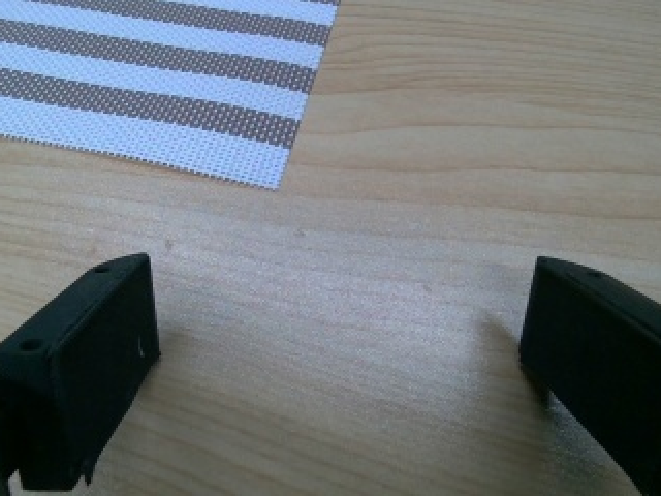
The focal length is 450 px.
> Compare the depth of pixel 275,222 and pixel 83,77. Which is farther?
Pixel 83,77 sits farther back.
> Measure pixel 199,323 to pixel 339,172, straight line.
Approximately 5.6 cm.
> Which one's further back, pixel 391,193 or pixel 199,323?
That would be pixel 391,193.
